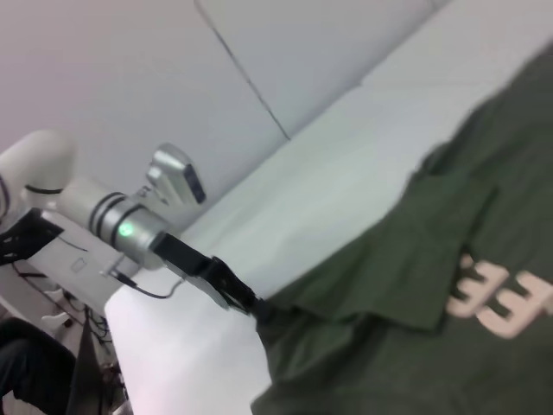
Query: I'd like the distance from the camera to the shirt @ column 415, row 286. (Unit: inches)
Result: 17.4 in
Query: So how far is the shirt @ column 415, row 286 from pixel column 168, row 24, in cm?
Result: 63.7 cm
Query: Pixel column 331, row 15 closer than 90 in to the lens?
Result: yes
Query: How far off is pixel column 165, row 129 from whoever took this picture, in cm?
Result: 90.9 cm
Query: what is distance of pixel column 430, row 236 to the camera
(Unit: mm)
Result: 476 mm
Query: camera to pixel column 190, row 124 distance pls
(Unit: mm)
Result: 924 mm
